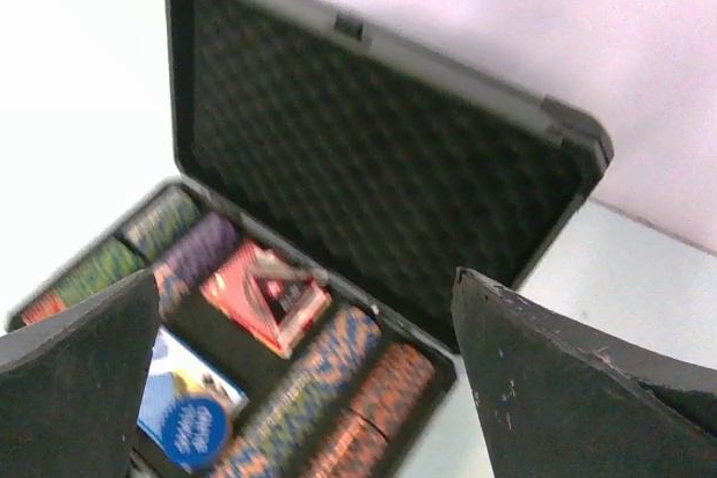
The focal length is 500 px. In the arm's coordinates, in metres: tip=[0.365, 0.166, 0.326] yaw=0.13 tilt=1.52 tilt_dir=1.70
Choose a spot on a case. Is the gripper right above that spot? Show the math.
Case: pixel (395, 168)
Where the gripper would land: (302, 460)
Error right in the picture ≈ 0.066 m
Error up in the picture ≈ 0.171 m
Picture right, in the arm's axes = (cos(yaw), sin(yaw)) = (cos(0.13), sin(0.13)) = (0.992, 0.130)
Picture up, in the arm's axes = (-sin(yaw), cos(yaw)) = (-0.130, 0.992)
Move = error right × picture right + error up × picture up = 0.066 × (0.992, 0.130) + 0.171 × (-0.130, 0.992) = (0.043, 0.178) m
New position = tip + move = (0.365, 0.166) + (0.043, 0.178) = (0.408, 0.344) m
Distance to move = √(0.043² + 0.178²) = 0.183 m
Lined up (within 0.02 m)? 0.183 ≥ 0.02, so no
